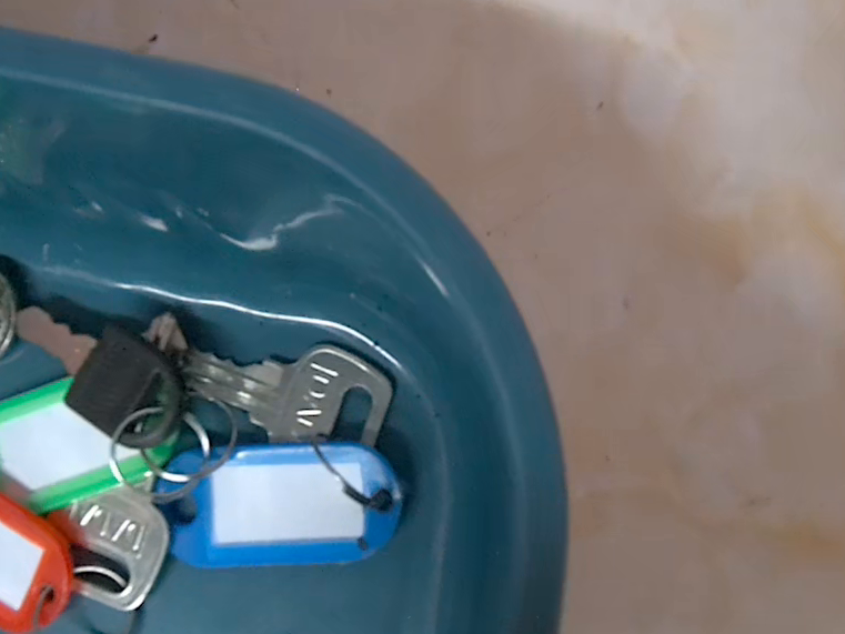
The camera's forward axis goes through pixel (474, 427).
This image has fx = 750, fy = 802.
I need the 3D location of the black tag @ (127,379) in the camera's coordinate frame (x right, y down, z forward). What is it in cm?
[-6.9, -0.7, 14.1]
